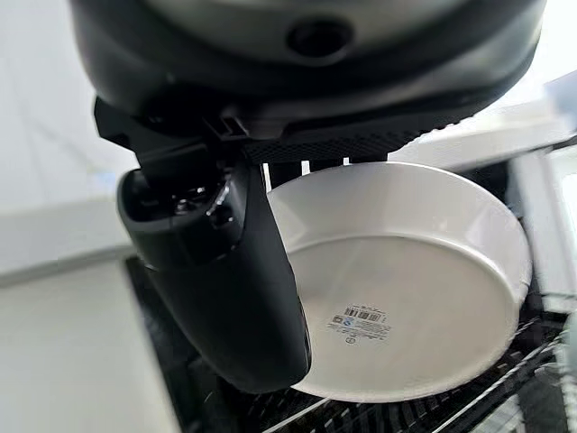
larger camera distance pixel [531, 139] or pixel [352, 389] - Pixel [531, 139]
lens-to-pixel [421, 299] distance - 11.6cm
estimated depth of pixel [456, 242] - 9.6cm
pixel [222, 182] range from camera - 6.1cm
depth of pixel [437, 228] - 9.5cm
pixel [242, 379] observed depth - 8.9cm
